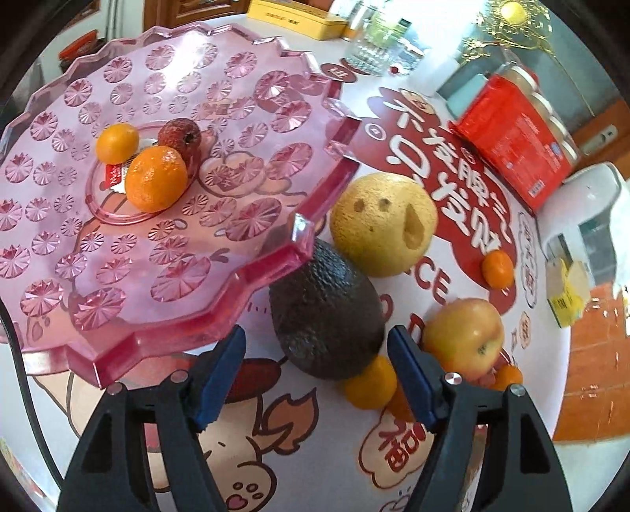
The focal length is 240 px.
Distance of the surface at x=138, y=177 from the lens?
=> 10.1 centimetres
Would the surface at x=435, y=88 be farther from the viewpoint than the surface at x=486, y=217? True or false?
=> true
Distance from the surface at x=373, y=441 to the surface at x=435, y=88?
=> 54.2 centimetres
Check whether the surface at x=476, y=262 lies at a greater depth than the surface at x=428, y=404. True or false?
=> true
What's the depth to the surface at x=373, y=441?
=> 13.7 centimetres
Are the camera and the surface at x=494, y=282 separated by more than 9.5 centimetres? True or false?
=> true
